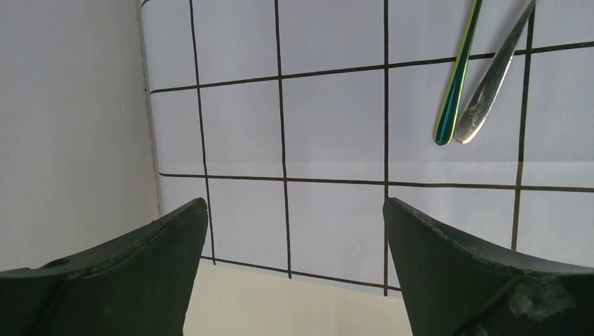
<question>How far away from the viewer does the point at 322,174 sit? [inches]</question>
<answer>Estimated at 9.5 inches.</answer>
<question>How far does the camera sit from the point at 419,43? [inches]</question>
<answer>Approximately 7.8 inches.</answer>
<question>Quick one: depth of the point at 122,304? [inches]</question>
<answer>3.0 inches, roughly.</answer>
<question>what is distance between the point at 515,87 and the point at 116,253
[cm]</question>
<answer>~22.1 centimetres</answer>
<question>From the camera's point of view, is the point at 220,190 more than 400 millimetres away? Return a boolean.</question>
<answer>false</answer>
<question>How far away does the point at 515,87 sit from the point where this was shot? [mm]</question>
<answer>It's roughly 183 millimetres from the lens.</answer>
